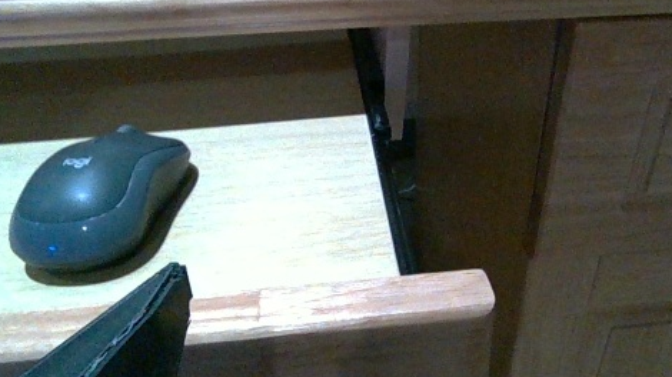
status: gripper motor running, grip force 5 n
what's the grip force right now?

the grip force is 5 n.

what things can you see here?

a computer mouse, a wooden pull-out shelf, wooden panels

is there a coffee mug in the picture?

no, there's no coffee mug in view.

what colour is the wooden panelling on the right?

brown

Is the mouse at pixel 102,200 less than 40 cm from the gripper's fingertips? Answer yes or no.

yes

